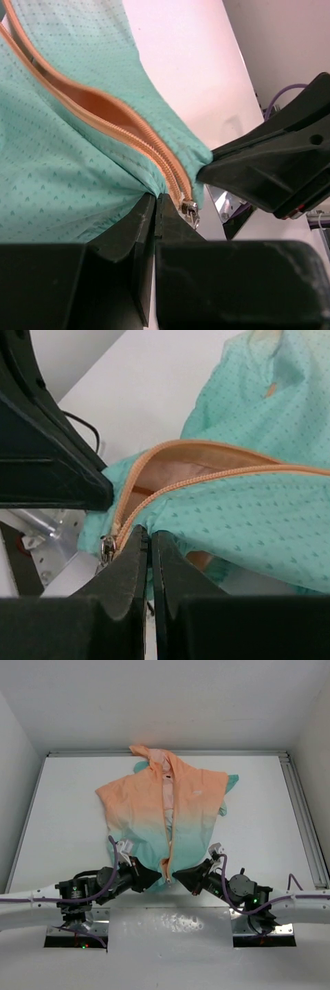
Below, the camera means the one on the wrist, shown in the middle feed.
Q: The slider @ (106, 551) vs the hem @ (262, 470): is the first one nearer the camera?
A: yep
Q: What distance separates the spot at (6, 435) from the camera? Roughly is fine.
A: approximately 7 inches
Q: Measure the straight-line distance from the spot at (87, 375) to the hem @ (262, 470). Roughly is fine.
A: approximately 21 inches
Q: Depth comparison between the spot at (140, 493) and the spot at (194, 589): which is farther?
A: the spot at (140, 493)
